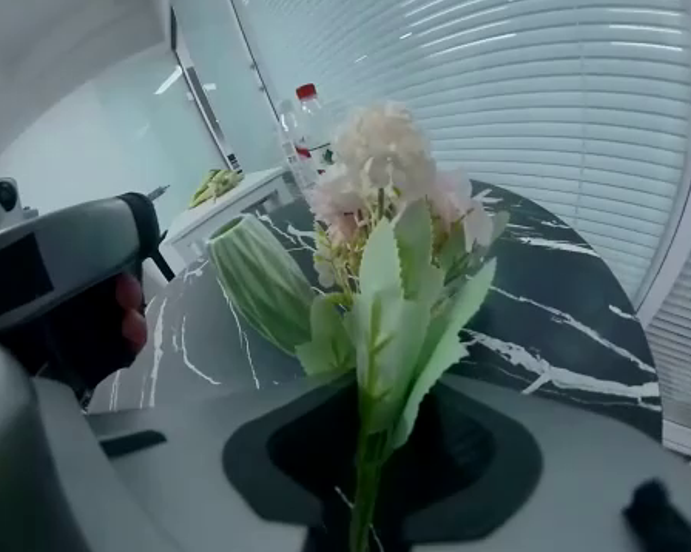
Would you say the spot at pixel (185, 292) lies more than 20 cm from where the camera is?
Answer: yes
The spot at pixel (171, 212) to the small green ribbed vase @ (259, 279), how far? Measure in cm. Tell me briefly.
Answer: About 285.0 cm, straight-line.
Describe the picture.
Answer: A gripper holds a bunch of pale flowers with green leaves in front of a dark marbled table, with a green vase, bottles and window blinds behind.
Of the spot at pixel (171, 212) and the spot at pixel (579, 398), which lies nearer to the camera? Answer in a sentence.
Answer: It looks like the spot at pixel (579, 398) is nearer.
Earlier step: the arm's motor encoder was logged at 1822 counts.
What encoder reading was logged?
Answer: 1822 counts
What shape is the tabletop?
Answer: The tabletop looks rounded.
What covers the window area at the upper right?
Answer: It is covered by white horizontal blinds.
